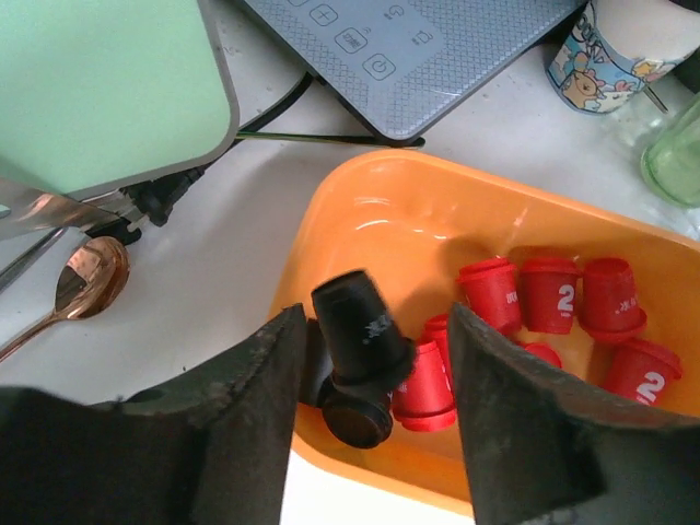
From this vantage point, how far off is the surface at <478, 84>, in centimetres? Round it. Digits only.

27

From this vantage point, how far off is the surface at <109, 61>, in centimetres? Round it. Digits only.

19

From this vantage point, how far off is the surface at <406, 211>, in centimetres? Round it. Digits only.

27

